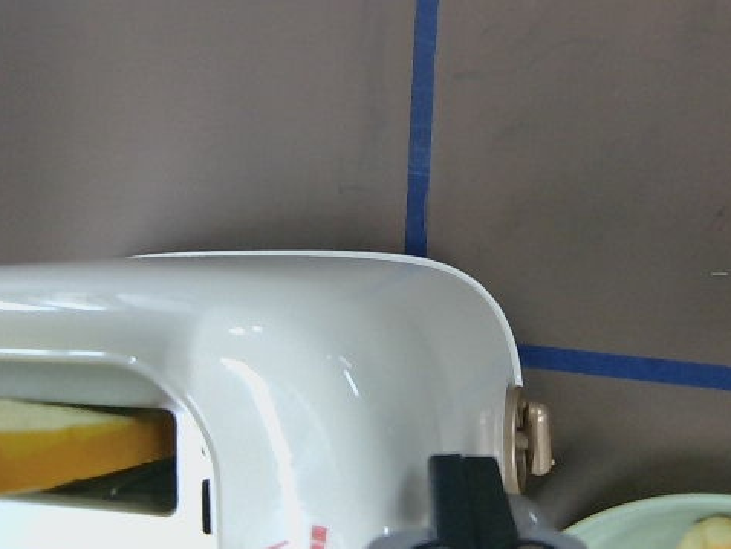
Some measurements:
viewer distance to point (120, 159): 364mm
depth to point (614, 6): 276mm
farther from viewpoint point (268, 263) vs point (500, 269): point (500, 269)
